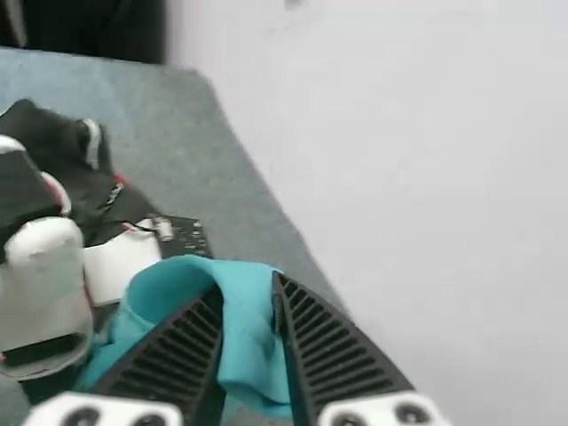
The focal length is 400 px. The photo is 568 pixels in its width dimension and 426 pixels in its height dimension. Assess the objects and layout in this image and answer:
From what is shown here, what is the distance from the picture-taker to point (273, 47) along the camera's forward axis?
56.8 cm

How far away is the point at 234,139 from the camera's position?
63.7 cm

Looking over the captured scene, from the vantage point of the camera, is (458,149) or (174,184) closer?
(458,149)

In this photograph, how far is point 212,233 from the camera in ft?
1.66

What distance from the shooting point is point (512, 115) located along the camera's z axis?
1.242ft

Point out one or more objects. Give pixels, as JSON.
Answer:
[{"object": "teal shirt", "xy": [177, 285]}]

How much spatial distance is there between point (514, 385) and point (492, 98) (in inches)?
12.26

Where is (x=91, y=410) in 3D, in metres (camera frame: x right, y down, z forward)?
(-0.033, 0.035, 0.070)

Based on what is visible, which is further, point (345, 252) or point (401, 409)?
point (345, 252)

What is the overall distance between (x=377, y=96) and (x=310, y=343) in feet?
1.38

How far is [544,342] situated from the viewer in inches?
16.43

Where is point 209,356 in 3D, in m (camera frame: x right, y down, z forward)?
(-0.016, 0.035, 0.095)

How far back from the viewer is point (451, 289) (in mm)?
473

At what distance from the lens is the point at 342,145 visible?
1.717 feet

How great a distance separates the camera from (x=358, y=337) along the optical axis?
0.10 meters

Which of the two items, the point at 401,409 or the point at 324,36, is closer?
the point at 401,409

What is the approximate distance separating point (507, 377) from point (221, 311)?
0.46 m

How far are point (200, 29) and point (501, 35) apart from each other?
1.583ft
